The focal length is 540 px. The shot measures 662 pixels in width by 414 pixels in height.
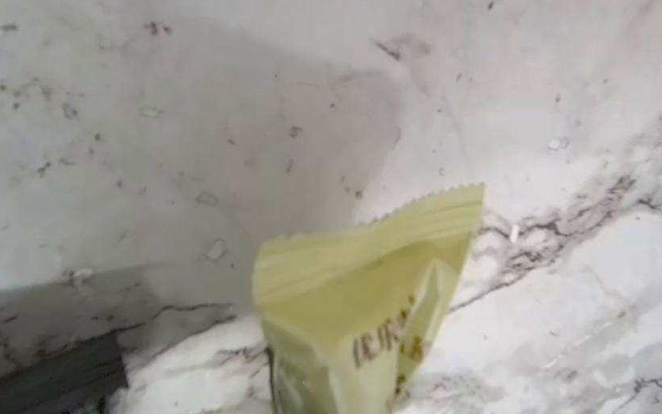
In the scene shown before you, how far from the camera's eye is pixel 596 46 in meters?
0.141

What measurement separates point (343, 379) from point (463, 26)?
0.266 ft

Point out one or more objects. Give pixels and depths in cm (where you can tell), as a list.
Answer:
- marble tabletop (130, 16): 9.5 cm
- pale yellow cookie packet (367, 316)

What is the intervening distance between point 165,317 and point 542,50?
108 millimetres

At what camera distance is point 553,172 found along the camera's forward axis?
148mm

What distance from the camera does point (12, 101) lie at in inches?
3.60

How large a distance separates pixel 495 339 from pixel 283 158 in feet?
0.279

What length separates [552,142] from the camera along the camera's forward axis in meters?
0.145

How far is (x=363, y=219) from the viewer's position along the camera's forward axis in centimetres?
12.8

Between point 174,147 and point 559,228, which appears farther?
point 559,228

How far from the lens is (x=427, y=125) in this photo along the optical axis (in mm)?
127

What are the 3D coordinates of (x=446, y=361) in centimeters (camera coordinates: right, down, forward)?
(3.2, 3.9, 15.4)

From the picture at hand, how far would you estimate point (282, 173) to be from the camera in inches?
4.57

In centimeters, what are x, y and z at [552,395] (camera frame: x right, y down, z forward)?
(7.0, 5.5, 17.7)

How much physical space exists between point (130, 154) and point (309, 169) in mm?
37

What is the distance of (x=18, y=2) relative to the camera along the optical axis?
0.286ft

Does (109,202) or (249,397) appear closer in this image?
(109,202)

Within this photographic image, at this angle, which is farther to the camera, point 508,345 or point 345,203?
point 508,345
